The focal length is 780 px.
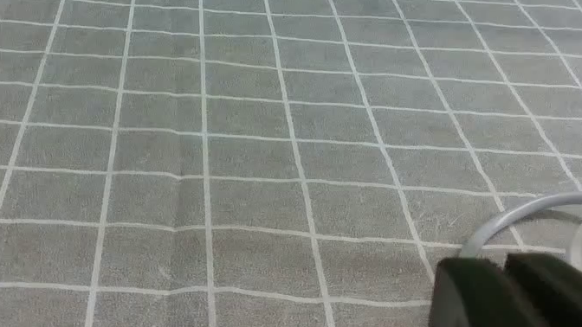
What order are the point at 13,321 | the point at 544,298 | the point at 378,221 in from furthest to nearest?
1. the point at 378,221
2. the point at 13,321
3. the point at 544,298

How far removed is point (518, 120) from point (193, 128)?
0.187m

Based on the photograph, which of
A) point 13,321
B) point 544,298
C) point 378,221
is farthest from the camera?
point 378,221

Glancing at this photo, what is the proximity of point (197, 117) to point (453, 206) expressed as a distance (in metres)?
0.143

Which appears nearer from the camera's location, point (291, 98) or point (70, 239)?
point (70, 239)

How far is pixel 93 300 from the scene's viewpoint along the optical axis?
31.4cm

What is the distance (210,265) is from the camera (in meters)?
0.339

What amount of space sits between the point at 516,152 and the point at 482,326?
0.352m

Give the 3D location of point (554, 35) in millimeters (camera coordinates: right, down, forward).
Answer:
(181, -90, 562)

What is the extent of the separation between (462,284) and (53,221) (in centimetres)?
27.1

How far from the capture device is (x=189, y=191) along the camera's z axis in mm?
378

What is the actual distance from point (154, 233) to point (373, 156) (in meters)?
0.131

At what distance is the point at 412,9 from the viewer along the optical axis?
57.5cm

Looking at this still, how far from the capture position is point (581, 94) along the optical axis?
0.497 metres

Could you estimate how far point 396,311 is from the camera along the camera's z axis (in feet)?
1.085

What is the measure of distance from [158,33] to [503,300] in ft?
1.408

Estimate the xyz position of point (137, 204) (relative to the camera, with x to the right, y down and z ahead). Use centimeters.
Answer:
(-7.2, 2.0, 36.6)

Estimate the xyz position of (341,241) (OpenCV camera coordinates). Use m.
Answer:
(0.023, 0.035, 0.362)

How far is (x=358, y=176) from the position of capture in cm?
40.5

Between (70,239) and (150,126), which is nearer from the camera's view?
(70,239)

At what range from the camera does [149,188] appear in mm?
376

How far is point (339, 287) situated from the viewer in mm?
338

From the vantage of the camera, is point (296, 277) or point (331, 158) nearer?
point (296, 277)
